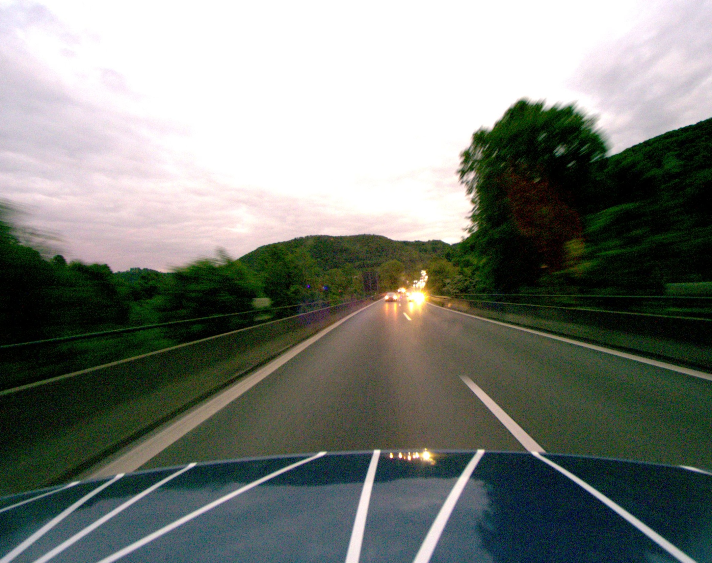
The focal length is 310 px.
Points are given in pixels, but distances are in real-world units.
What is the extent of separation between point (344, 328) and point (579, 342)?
929 centimetres

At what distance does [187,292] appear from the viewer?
17509mm

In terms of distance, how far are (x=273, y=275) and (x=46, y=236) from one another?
5307cm

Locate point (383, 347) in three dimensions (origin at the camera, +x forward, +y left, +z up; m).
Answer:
(8.98, -0.82, -1.96)

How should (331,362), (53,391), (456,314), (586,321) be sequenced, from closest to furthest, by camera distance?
(331,362)
(586,321)
(53,391)
(456,314)

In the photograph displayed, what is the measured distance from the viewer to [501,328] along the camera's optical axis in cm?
1213

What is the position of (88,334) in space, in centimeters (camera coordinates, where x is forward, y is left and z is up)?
(1513, 1235, -249)

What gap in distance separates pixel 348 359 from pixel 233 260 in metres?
13.2

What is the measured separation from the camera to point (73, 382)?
11.2 metres

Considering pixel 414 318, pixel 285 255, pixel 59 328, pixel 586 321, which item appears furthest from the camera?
pixel 285 255

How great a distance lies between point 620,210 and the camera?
11294 mm

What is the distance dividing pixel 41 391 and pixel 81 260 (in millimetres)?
32489

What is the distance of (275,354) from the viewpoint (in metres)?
7.92

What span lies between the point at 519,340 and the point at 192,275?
16402 millimetres

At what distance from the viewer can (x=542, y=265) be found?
2392 centimetres

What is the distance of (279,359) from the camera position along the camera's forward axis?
26.3 feet

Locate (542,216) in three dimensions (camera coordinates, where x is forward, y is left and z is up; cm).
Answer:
(2140, -1342, 462)

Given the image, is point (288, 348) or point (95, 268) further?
point (95, 268)

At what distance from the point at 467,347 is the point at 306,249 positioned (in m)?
58.7

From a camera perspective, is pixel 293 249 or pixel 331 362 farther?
pixel 293 249

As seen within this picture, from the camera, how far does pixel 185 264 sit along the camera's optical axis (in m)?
18.3

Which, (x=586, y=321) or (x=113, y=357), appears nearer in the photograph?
(x=586, y=321)

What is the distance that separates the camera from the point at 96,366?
438 inches
